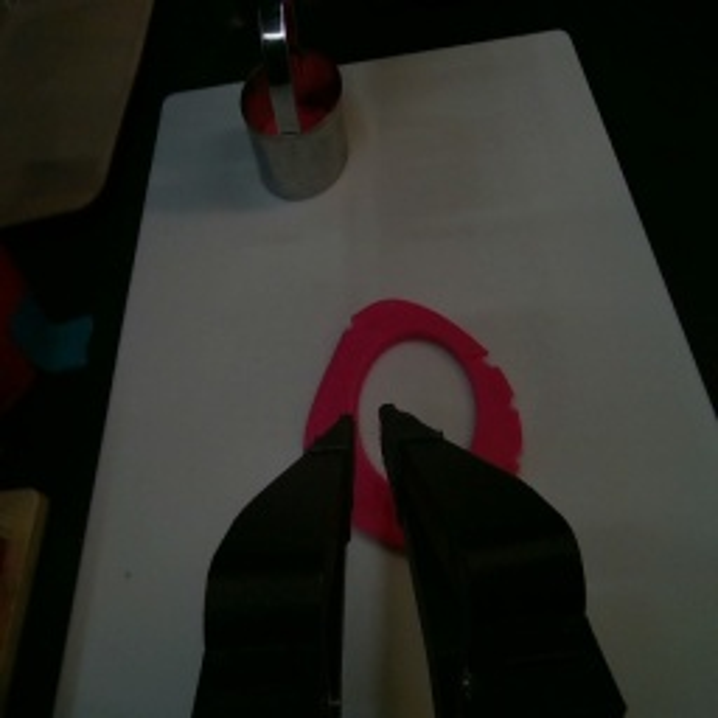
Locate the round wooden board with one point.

I don't see any round wooden board in this image.

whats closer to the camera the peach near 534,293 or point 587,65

This image doesn't seem to have a peach in it.

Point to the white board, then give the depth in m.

200,424, 0.216 meters

